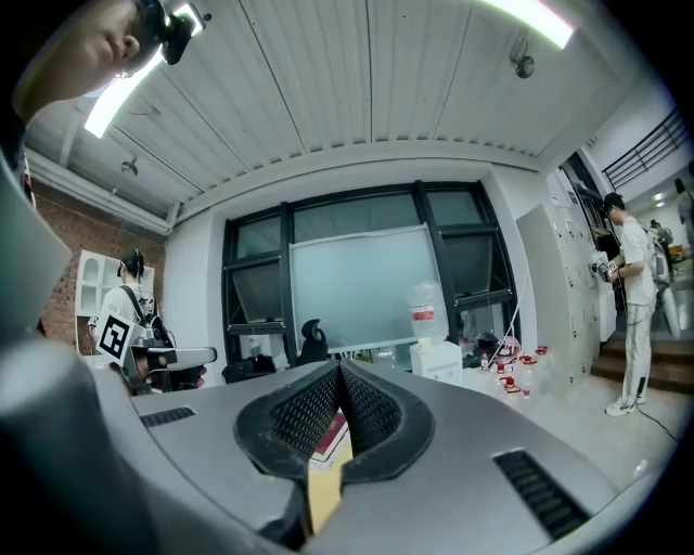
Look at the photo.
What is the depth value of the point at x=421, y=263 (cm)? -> Approximately 169.1 centimetres
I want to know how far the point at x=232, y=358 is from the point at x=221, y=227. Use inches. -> Approximately 69.4 inches
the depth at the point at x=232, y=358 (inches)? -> Approximately 69.0 inches
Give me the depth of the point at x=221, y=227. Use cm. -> Approximately 191.6 centimetres
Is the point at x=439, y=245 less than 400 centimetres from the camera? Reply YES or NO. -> YES
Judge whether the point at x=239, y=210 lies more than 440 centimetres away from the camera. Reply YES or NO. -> NO
